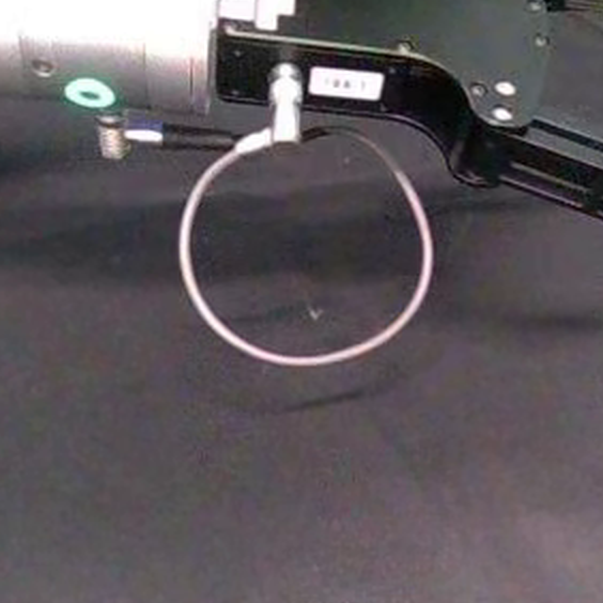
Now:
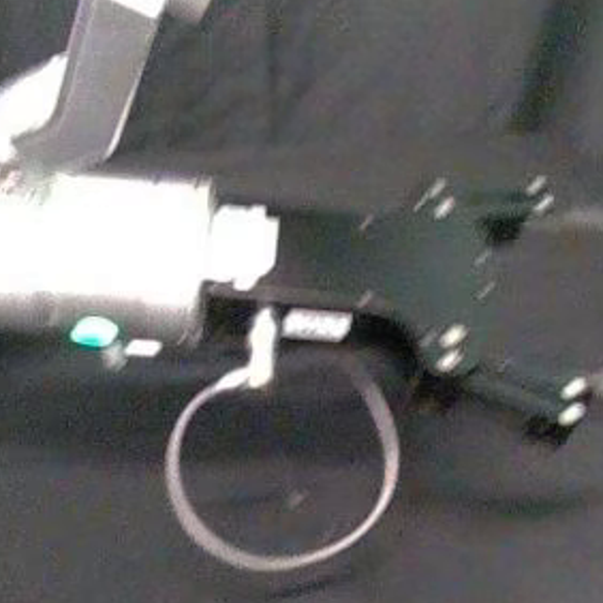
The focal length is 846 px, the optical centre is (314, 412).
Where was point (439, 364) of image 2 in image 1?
[491, 117]
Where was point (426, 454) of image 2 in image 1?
[457, 271]
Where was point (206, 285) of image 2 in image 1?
[221, 25]
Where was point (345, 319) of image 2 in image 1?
[377, 80]
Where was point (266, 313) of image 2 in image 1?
[288, 69]
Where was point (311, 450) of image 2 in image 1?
[327, 267]
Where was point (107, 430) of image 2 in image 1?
[103, 250]
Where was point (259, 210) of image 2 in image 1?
out of view
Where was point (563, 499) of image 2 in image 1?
[602, 315]
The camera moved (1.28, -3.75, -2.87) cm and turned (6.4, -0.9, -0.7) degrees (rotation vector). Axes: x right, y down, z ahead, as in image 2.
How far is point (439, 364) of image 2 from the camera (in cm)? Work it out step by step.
In image 1: (491, 117)
Lens distortion: small
With the camera's turn undone = (491, 117) rotated by (-6.4, 0.9, 0.7) degrees = (502, 221)
Parallax in y = 221 − 364 = -143 px
Pixels from centre = 221 − 412 = -191 px
Depth = (focal length × move down − pixels from centre × move ahead) / parallax = (846 × (-3.75) − (-191) × (-2.87)) / (-143) = (-3172.5 − 548.17) / (-143) = -3720.67 / (-143) = 26.0 cm
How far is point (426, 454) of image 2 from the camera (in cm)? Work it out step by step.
In image 1: (457, 271)
Lens distortion: small
With the camera's turn undone = (457, 271) rotated by (-6.4, 0.9, 0.7) degrees = (470, 368)
Parallax in y = 368 − 454 = -86 px
Pixels from centre = 368 − 412 = -44 px
Depth = (focal length × move down − pixels from centre × move ahead) / parallax = (846 × (-3.75) − (-44) × (-2.87)) / (-86) = (-3172.5 − 126.28) / (-86) = -3298.78 / (-86) = 38.4 cm
